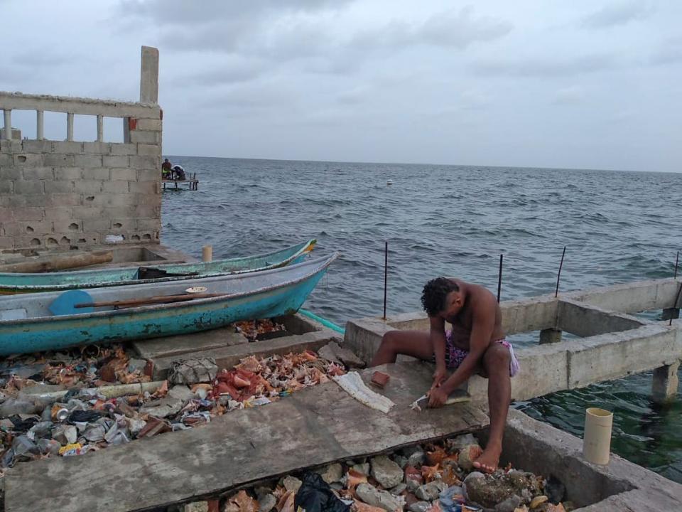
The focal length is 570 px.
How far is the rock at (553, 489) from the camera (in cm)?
384.4
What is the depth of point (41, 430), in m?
4.422
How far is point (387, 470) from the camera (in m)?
3.887
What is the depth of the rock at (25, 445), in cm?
414.5
